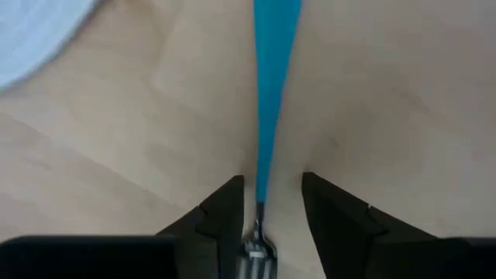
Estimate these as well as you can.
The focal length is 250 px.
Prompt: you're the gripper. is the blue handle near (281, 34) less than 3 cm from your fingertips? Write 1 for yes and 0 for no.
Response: 0

